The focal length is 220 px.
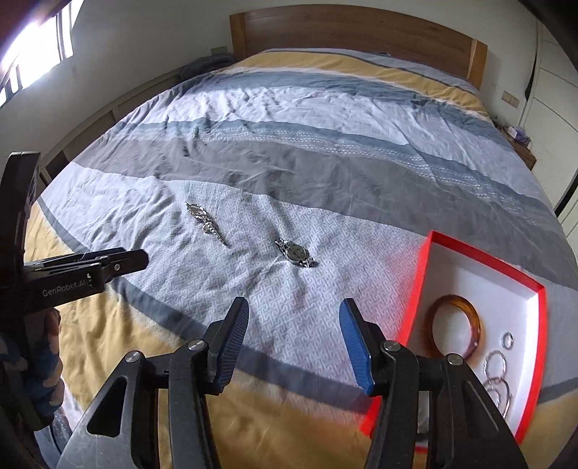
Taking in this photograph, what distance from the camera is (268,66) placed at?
93.0 cm

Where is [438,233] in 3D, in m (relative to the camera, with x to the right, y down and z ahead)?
(0.148, -0.013, 0.196)

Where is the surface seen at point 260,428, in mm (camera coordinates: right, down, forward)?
(-29, 155, 140)

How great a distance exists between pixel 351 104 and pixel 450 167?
0.352 meters

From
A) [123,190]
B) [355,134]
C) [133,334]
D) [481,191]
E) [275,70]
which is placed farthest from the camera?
[275,70]

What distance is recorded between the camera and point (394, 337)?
0.180m

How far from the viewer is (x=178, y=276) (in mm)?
225

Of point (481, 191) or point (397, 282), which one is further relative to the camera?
point (481, 191)

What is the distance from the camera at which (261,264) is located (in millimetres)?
237

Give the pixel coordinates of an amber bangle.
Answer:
(456, 324)

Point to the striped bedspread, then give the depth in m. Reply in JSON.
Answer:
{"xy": [325, 108], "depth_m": 0.515}

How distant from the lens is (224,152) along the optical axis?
1.226ft

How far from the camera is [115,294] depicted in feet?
0.690

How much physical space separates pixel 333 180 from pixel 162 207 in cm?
26.3

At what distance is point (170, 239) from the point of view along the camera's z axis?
0.258 metres

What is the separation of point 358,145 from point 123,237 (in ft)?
1.429

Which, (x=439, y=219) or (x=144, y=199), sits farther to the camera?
(x=144, y=199)

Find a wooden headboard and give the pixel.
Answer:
(354, 32)

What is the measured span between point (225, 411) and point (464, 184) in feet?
1.597

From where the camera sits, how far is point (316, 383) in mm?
164
